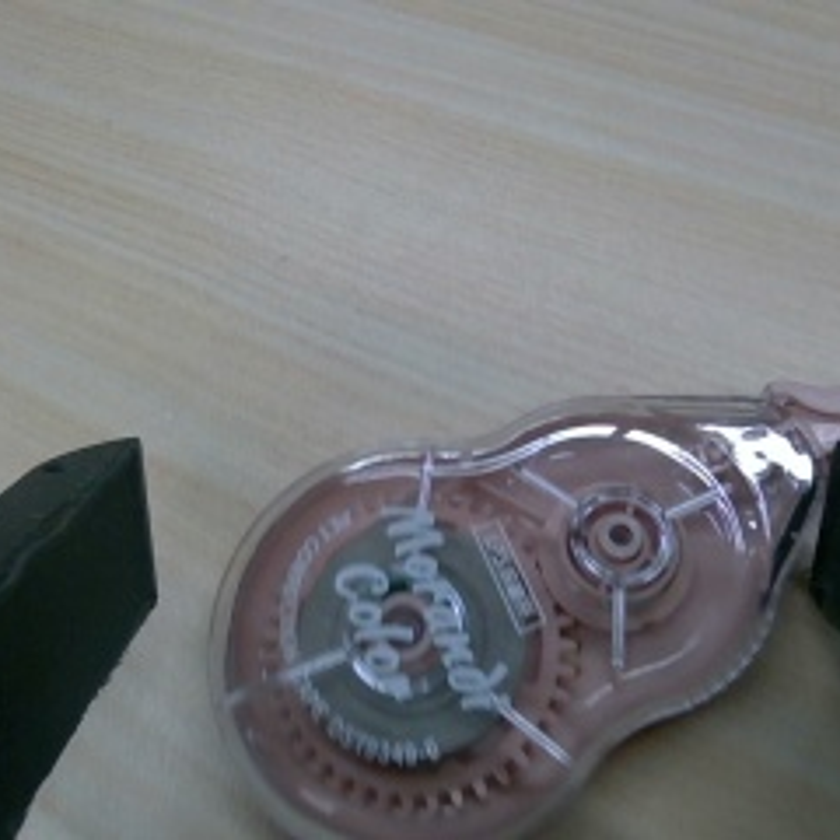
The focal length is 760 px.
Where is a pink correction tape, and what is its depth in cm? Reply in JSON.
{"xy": [495, 600], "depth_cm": 8.1}
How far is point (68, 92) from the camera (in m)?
0.162
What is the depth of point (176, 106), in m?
0.156
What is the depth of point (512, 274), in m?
0.129
